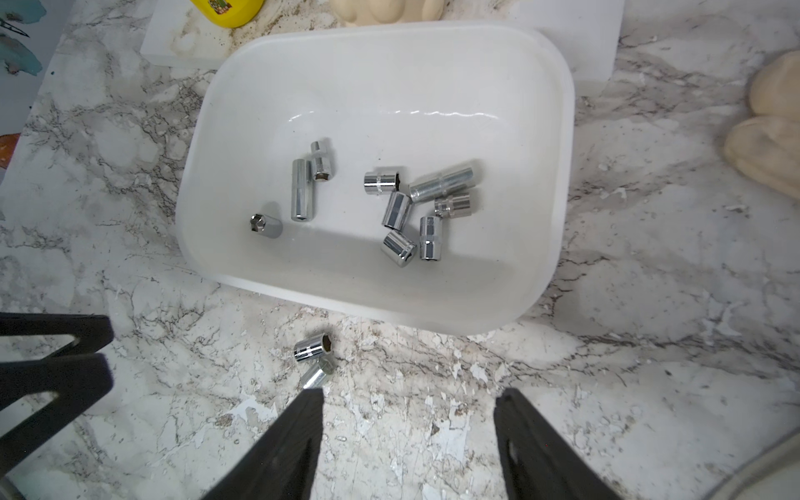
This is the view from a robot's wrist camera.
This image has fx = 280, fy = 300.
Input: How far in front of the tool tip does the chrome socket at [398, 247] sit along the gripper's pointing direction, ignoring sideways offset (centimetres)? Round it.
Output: about 12cm
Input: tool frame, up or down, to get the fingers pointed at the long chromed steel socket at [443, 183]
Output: up
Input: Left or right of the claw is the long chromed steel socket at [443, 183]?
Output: right
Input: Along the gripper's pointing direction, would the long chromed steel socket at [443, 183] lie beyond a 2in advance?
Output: yes
